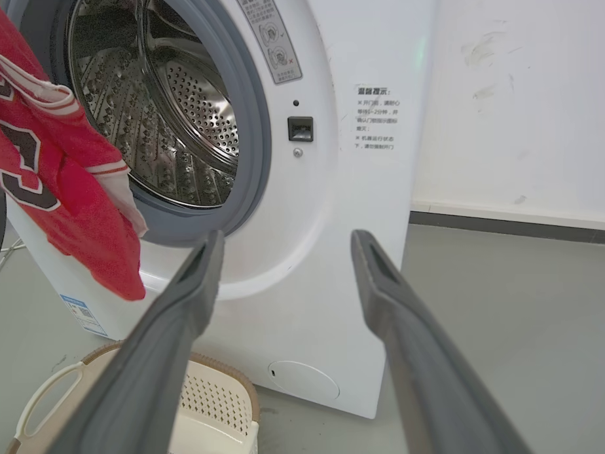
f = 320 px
Point (537,187) has a depth from the camera of 31.7 inches.
The white wall near (552,88) has a depth from the camera of 26.7 inches.
Point (216,390) has a depth from the camera of 19.2 inches.
Point (331,425) has a depth from the camera of 21.0 inches.
